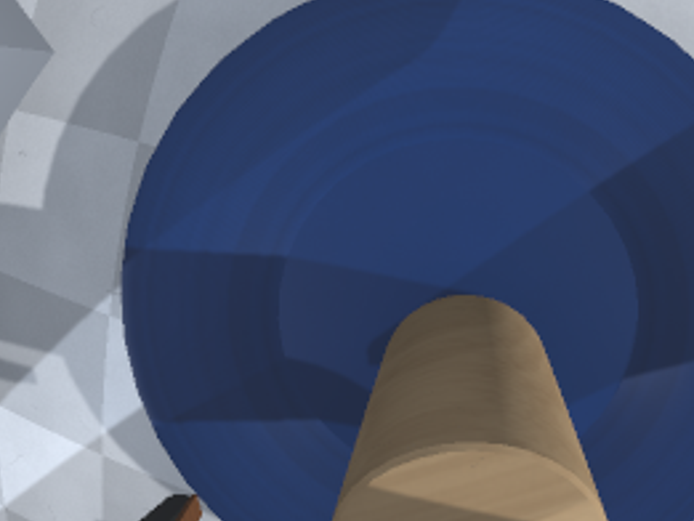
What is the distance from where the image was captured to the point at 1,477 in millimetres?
165

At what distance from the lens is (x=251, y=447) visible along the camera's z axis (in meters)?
0.126

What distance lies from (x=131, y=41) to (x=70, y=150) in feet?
0.101

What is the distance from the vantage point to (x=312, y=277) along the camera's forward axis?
123mm

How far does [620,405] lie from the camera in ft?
0.376

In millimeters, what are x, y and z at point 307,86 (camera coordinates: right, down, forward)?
(-8, -33, 105)

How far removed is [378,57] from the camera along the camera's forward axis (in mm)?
102

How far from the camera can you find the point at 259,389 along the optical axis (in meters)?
0.127

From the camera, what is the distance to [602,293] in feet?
0.366

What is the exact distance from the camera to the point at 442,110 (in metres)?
0.107

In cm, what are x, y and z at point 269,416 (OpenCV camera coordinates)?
(-1.9, 3.5, 12.8)

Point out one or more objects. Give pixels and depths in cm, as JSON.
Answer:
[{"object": "plate", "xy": [442, 195], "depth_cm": 11.4}, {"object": "cylinder", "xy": [466, 487], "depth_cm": 5.9}]
